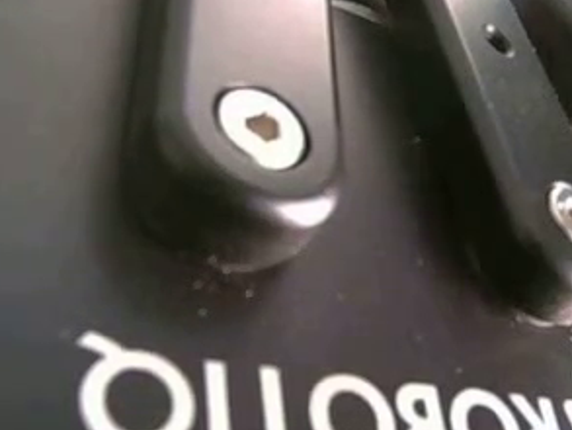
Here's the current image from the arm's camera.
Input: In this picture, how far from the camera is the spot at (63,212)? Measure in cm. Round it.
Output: 7 cm
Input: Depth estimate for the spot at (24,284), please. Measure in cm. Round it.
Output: 6 cm
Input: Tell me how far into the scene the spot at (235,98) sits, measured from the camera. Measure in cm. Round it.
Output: 7 cm
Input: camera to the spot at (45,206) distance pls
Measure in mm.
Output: 65 mm
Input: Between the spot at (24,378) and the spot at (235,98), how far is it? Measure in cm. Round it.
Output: 3 cm
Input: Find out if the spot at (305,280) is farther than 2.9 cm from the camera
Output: yep
